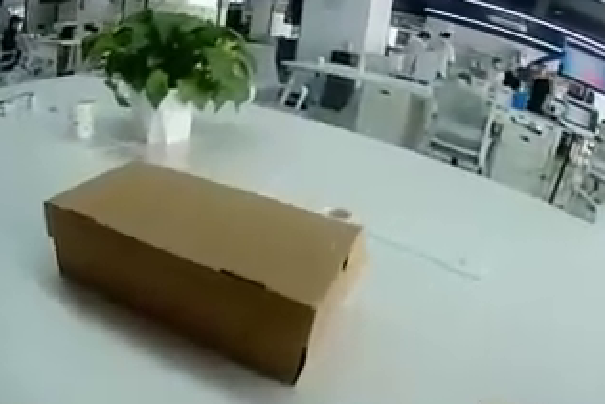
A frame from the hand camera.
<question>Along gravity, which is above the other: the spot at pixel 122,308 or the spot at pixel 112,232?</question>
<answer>The spot at pixel 112,232</answer>
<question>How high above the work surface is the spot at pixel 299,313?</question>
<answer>81 millimeters</answer>
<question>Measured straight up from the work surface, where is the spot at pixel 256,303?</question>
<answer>74 millimeters</answer>
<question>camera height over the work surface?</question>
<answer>269 millimeters</answer>
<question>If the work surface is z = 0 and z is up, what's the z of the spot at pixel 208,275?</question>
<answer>84 millimeters</answer>
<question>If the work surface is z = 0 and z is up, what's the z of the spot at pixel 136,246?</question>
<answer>83 millimeters</answer>
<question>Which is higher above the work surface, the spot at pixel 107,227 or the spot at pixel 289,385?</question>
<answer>The spot at pixel 107,227</answer>
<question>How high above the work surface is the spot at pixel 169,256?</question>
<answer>88 millimeters</answer>
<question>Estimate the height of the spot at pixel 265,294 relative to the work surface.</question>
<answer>87 millimeters</answer>
